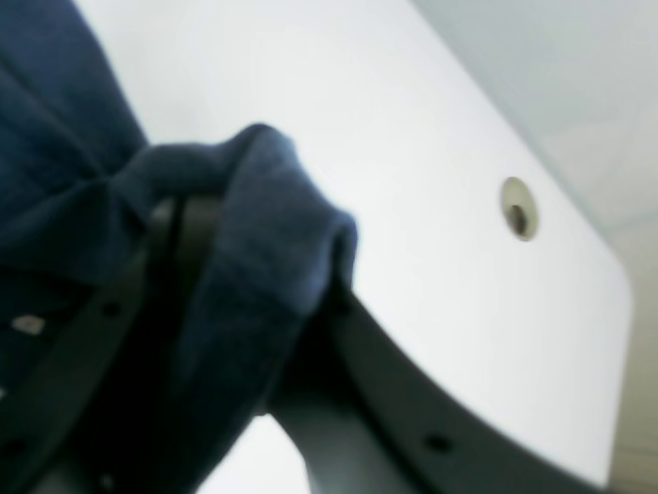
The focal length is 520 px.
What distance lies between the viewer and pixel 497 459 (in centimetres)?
6.0

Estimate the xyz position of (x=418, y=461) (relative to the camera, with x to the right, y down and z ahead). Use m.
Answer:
(0.009, 0.023, 0.058)

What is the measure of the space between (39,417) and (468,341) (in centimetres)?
43.5

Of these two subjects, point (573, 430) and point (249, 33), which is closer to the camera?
point (249, 33)

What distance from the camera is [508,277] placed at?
1.697 feet

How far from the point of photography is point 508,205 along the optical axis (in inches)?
21.28

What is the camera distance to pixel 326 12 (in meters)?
0.42

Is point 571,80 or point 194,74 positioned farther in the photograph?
point 571,80

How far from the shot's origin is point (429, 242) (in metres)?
0.45

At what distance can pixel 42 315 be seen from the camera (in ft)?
0.62

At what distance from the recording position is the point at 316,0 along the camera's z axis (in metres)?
0.41

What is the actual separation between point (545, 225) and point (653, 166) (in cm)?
16.1

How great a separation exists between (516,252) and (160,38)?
38.1 centimetres

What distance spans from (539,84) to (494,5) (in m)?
0.10

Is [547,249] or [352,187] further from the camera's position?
[547,249]

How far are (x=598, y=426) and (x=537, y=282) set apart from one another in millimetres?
163

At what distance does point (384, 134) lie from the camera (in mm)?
438

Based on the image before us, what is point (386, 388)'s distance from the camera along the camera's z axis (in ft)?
0.23

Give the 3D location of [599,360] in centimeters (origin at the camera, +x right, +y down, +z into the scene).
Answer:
(27.5, 11.9, 60.2)

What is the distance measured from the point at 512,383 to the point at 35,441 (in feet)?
1.60

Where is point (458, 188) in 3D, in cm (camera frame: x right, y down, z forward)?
(11.0, -5.1, 49.1)
